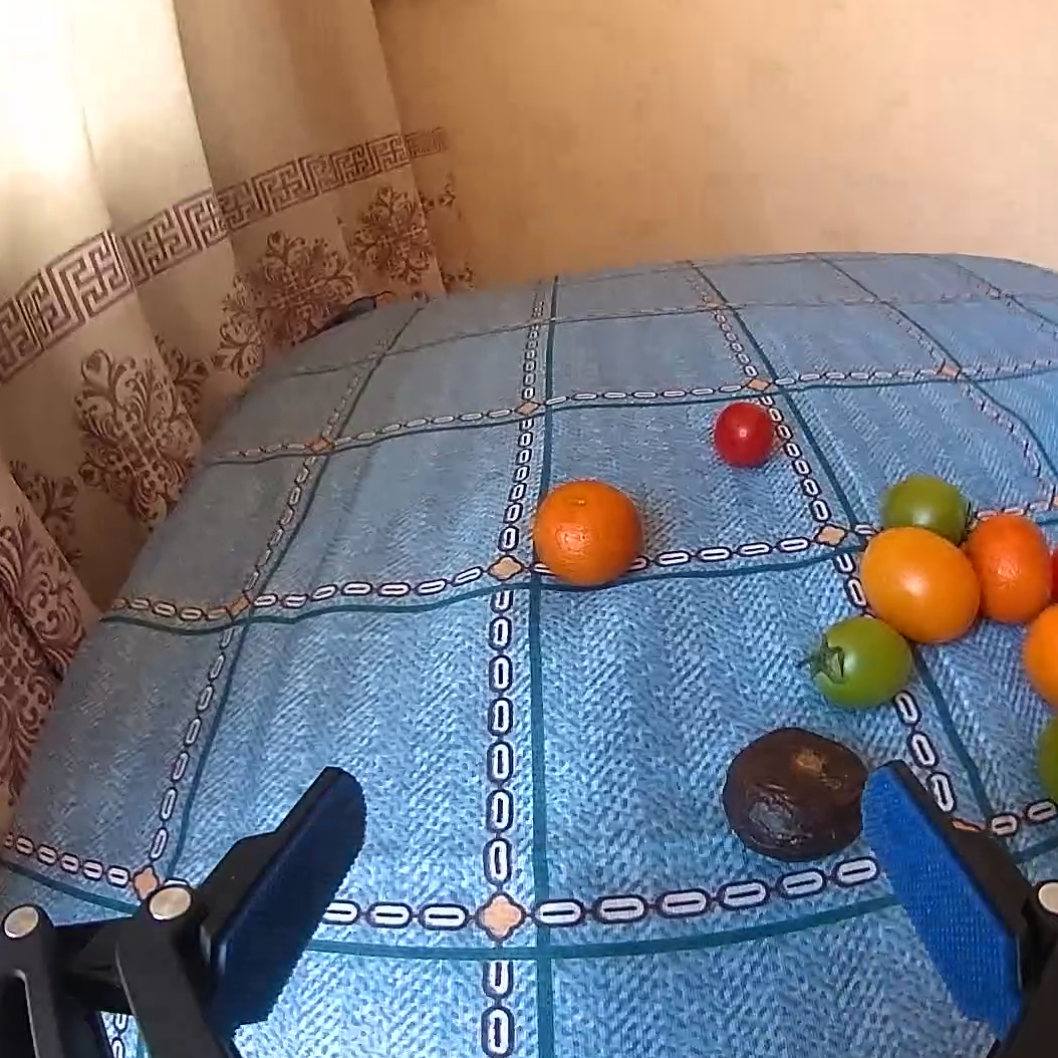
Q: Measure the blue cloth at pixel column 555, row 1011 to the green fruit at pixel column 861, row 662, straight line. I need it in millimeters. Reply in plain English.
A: Measured in 3D, the distance from the blue cloth at pixel column 555, row 1011 to the green fruit at pixel column 861, row 662 is 126 millimeters.
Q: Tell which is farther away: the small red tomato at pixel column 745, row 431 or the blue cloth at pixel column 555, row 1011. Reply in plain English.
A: Between the small red tomato at pixel column 745, row 431 and the blue cloth at pixel column 555, row 1011, the greater distance from the camera belongs to the small red tomato.
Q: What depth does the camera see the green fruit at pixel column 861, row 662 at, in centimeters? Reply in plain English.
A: Along the camera's viewing axis, the green fruit at pixel column 861, row 662 is 16.8 centimeters out.
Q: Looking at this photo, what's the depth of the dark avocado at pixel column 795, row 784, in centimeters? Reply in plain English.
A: Looking through the camera, the dark avocado at pixel column 795, row 784 is about 14.3 centimeters away.
